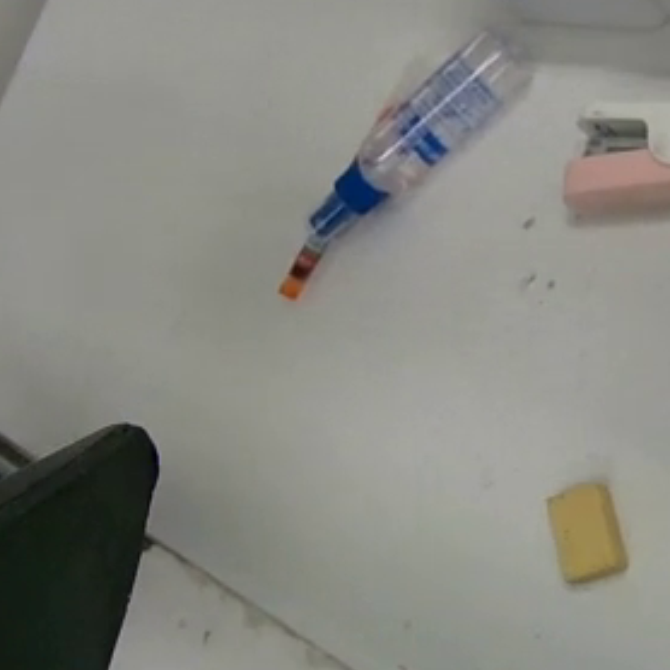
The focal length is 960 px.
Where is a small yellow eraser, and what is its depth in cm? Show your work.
Position in the image: (586, 533)
Endpoints: (575, 488), (597, 577)
Apparent size = √((597 − 575)² + (577 − 488)²) = 92 px
Actual size ≈ 3.3 cm
Distance from the camera = focal length × actual size ÷ apparent size = 960 × 3.3 ÷ 92 = 34.4 cm
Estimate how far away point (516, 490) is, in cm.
38.4
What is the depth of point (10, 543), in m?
0.103
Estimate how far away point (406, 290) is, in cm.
44.9
